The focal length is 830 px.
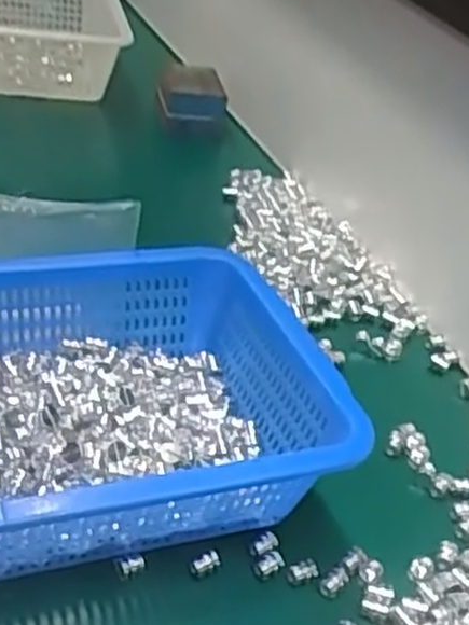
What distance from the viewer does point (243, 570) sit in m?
0.488

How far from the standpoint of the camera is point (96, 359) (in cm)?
57.8

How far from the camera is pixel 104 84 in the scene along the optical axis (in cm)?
104.7

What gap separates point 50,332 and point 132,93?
540 millimetres

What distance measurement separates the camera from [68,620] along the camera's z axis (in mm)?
466

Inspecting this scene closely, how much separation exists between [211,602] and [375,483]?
0.567ft

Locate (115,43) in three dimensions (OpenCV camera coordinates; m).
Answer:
(-0.136, -0.301, 0.999)

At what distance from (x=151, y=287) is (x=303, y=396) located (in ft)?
0.466

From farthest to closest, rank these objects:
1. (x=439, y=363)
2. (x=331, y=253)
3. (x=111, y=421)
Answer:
1. (x=331, y=253)
2. (x=439, y=363)
3. (x=111, y=421)

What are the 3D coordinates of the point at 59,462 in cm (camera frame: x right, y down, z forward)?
(-10.1, 8.7, 46.9)

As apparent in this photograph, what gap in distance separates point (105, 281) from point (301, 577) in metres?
0.243

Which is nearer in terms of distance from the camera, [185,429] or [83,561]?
[83,561]

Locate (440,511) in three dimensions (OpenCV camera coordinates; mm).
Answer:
(144, 138, 568)

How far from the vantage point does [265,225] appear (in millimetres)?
850

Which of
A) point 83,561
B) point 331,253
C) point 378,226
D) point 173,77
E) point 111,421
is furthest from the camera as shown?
point 173,77

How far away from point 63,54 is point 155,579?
28.04 inches

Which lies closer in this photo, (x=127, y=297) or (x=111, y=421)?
(x=111, y=421)

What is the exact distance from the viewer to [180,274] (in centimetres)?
60.4

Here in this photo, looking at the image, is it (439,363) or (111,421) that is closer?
(111,421)

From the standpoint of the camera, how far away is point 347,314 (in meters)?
0.755

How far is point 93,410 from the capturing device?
51.3 cm

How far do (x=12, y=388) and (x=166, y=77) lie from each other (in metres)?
0.582

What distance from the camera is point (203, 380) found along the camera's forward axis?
1.939 ft
